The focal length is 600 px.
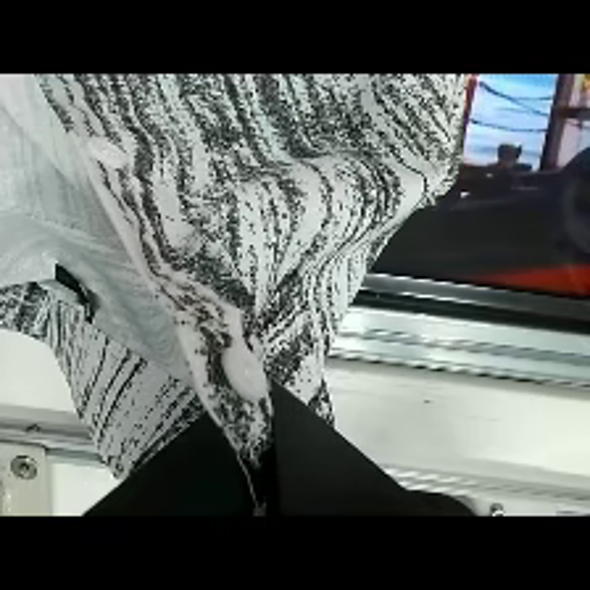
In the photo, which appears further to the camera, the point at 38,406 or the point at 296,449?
the point at 38,406

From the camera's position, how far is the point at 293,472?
10.2 centimetres

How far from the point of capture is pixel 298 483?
9.9 cm

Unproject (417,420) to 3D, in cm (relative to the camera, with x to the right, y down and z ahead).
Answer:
(11.7, 6.7, 43.8)

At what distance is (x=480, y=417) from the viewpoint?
43.4cm

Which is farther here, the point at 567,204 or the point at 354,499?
the point at 567,204

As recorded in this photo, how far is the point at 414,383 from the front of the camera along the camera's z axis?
426 millimetres

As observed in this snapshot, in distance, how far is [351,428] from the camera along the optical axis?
44.3 cm

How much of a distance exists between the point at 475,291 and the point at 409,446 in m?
0.127

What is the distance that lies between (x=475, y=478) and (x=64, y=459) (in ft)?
1.024

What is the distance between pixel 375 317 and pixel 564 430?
165mm

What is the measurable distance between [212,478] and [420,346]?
0.330 meters

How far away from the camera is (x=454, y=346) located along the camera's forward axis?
41.2 centimetres

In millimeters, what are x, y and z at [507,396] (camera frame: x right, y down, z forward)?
(177, 49, 426)

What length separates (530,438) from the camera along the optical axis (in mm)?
438

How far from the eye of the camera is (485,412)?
0.432 metres

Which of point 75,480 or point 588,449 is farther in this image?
point 588,449

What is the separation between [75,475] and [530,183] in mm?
344

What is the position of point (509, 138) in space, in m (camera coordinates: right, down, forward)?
(0.148, -0.111, 0.354)

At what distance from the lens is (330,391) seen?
43.2 cm

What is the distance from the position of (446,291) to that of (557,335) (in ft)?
0.270
